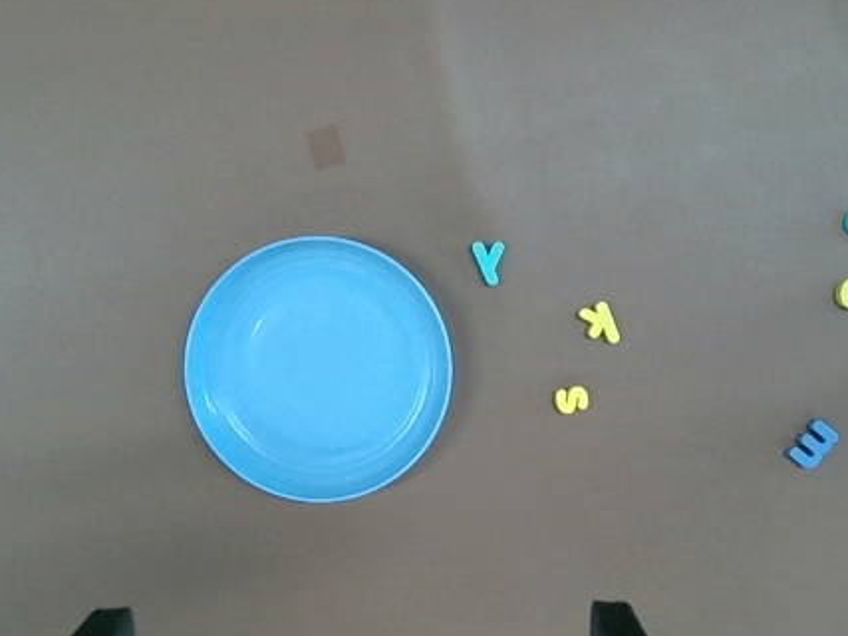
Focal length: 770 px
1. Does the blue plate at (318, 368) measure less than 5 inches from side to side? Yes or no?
no
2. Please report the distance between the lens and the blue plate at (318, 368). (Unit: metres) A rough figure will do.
0.59 metres
